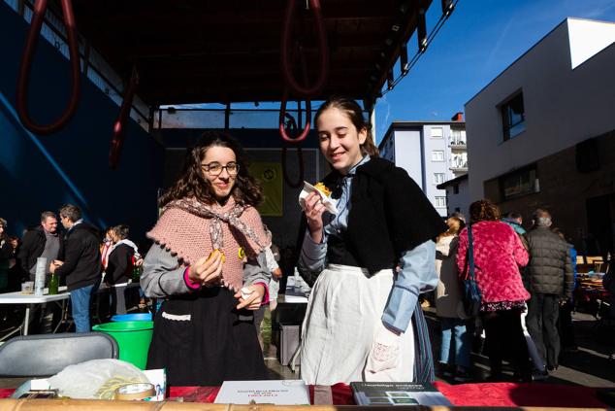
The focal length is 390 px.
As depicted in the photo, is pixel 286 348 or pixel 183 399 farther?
pixel 286 348

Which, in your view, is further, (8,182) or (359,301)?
(8,182)

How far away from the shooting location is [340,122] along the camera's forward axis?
4.82 ft

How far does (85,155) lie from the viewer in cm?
826

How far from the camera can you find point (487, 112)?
55.6 feet

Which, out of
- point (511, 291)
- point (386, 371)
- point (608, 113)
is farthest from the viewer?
point (608, 113)

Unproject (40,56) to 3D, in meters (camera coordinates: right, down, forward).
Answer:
(-4.71, -2.62, 6.89)

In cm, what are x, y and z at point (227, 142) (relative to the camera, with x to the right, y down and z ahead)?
(-37, -29, 179)

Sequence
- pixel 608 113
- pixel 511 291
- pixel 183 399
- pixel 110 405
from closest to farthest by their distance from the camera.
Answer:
pixel 110 405
pixel 183 399
pixel 511 291
pixel 608 113

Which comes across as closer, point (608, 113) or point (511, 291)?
point (511, 291)

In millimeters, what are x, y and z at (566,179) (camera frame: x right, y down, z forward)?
(8060, -817, 12188)

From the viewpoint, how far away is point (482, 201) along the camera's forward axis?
416 centimetres

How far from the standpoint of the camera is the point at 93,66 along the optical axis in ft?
29.9

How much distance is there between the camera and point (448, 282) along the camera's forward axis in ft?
14.5

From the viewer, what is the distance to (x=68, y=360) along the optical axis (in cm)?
170

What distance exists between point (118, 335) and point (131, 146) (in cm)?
965

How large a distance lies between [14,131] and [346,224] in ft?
22.5

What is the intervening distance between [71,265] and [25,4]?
4.60 metres

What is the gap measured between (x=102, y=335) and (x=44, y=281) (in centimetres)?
399

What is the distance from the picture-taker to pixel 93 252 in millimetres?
5359

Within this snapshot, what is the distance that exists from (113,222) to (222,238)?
895 centimetres

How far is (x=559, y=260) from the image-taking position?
4363 millimetres

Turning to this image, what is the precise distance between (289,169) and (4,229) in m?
7.92
